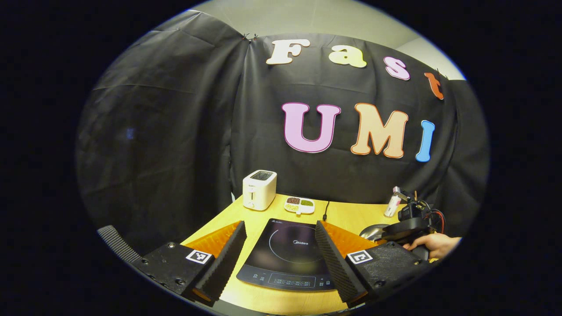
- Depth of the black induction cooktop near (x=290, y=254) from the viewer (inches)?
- 12.4 in
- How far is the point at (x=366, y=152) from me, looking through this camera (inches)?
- 25.6 in
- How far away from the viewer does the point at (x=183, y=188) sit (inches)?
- 22.7 in
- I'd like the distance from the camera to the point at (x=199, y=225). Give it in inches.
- 26.7 in
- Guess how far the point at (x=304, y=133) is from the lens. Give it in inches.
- 29.3 in
